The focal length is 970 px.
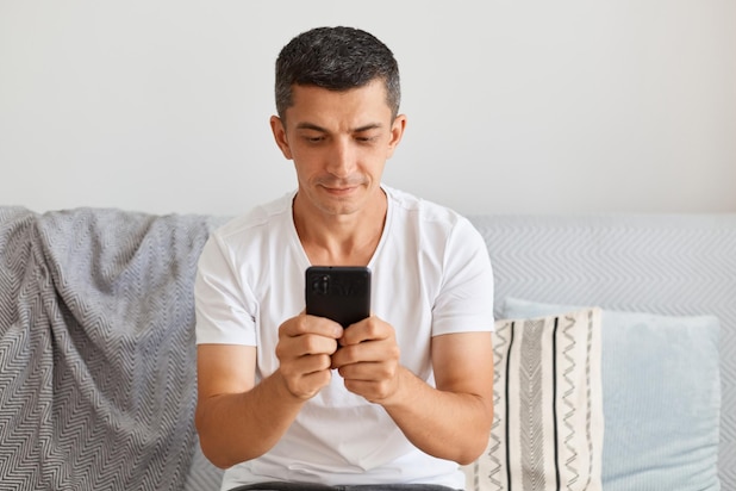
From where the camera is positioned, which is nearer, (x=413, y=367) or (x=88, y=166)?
(x=413, y=367)

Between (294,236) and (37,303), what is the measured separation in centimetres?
73

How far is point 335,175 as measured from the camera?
1.33 m

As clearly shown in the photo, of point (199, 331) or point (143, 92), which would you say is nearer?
point (199, 331)

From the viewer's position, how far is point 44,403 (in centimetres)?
188

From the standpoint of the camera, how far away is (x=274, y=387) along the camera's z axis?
123 cm

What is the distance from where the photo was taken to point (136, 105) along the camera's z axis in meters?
2.28

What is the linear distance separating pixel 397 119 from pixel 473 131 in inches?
33.5

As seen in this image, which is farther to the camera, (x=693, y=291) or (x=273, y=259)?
(x=693, y=291)

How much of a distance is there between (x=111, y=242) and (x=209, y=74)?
474 mm

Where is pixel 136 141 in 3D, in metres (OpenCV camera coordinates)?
(-0.55, -0.25, 2.29)

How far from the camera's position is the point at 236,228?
58.7 inches

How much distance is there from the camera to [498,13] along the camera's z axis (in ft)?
7.20

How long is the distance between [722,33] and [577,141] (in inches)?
15.4

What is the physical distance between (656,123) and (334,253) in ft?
3.49

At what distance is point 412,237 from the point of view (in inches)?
58.5

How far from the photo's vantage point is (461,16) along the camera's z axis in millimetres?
2203

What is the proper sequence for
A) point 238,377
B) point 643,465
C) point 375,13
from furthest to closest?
point 375,13
point 643,465
point 238,377

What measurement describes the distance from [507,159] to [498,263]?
322mm

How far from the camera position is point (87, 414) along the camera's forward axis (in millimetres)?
1914

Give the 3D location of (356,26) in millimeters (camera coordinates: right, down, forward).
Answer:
(-26, -497, 2209)

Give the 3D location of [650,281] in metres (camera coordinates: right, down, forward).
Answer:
(0.58, 0.07, 2.01)

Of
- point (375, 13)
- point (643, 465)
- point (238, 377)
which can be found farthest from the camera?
point (375, 13)
